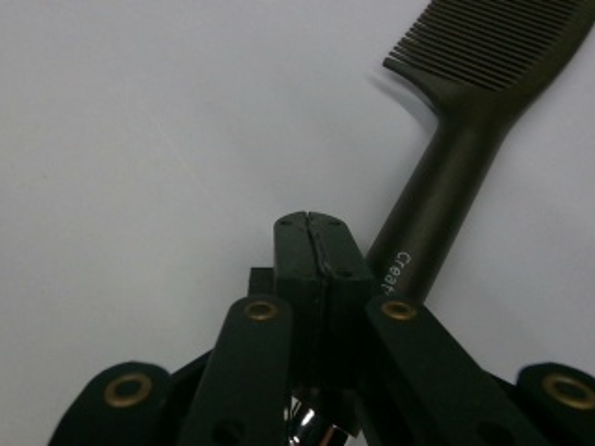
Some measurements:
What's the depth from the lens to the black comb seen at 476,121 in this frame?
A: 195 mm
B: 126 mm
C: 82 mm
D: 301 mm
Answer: B
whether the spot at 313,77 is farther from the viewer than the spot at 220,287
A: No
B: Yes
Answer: B
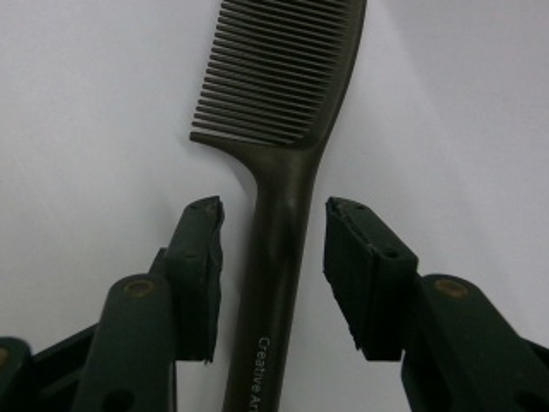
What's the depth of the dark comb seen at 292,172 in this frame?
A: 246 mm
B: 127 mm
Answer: B
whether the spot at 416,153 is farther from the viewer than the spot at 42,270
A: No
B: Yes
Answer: B
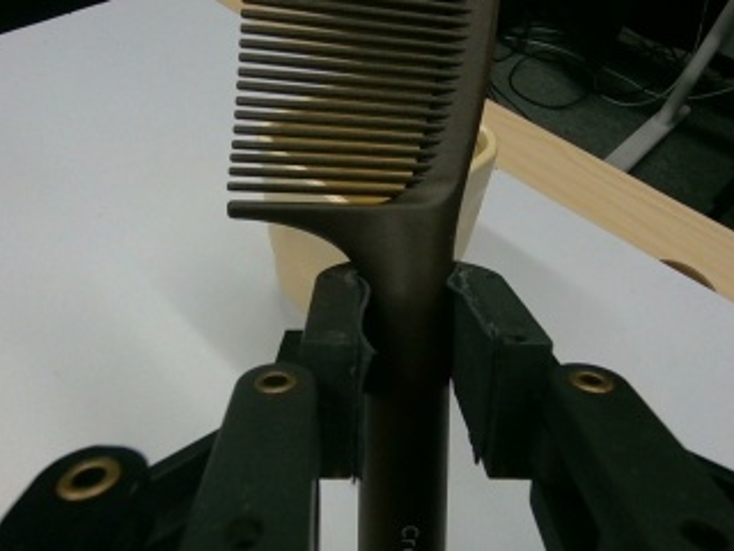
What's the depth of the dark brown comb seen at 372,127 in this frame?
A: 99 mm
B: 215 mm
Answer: A
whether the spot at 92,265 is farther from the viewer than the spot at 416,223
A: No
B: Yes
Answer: B
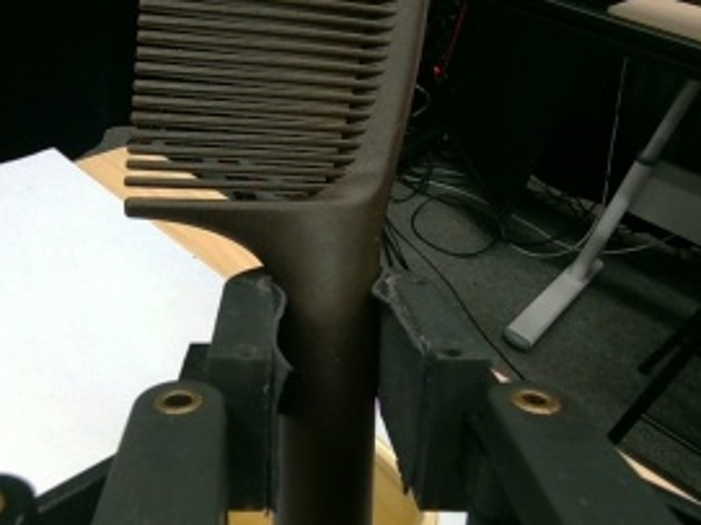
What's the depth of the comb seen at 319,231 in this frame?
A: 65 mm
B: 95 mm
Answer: B
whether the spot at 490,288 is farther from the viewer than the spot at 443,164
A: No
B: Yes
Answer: A
